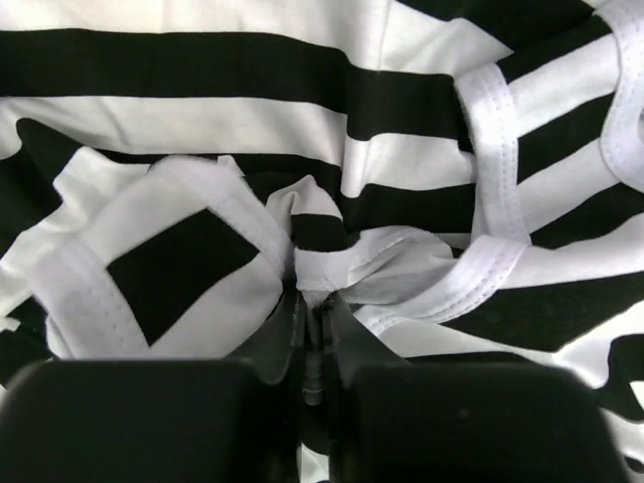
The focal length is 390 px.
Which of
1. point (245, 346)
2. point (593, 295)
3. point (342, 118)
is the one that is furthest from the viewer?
point (342, 118)

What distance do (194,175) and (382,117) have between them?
6.5 cm

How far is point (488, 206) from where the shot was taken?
13.6 centimetres

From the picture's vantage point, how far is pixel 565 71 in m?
0.118

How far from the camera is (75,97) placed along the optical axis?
128 millimetres

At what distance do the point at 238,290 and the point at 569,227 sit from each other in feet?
0.380

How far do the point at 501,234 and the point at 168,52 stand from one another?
127mm

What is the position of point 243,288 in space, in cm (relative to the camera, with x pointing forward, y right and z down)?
(12.9, -2.6, 1.4)

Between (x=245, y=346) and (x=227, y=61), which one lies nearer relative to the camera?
(x=245, y=346)

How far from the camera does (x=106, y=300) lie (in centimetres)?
11.9

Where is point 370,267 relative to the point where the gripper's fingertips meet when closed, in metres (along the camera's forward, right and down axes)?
(-0.010, 0.019, -0.012)

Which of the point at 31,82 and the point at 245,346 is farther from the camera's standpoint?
the point at 31,82

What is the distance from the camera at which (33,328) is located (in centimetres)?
14.5

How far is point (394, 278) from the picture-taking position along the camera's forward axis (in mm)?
134

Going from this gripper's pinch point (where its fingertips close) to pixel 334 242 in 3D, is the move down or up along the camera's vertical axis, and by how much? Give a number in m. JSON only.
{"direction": "up", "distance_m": 0.020}

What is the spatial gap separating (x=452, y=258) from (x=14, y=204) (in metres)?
0.151

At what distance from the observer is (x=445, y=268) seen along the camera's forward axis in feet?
0.422

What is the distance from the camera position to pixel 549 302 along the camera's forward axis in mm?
115

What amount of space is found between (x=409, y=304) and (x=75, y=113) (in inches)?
5.04

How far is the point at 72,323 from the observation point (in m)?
0.116

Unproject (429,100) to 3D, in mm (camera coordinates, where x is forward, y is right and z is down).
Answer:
(131, 35, -49)

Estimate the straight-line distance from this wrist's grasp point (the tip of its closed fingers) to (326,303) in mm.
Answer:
25

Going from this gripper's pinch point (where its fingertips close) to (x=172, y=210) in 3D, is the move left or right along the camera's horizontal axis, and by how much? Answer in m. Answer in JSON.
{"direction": "left", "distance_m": 0.047}

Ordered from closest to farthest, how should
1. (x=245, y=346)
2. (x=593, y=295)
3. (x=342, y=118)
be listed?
(x=245, y=346)
(x=593, y=295)
(x=342, y=118)

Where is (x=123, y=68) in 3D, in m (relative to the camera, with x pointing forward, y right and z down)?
(0.126, -0.065, -0.057)

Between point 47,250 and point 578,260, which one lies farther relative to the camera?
point 47,250
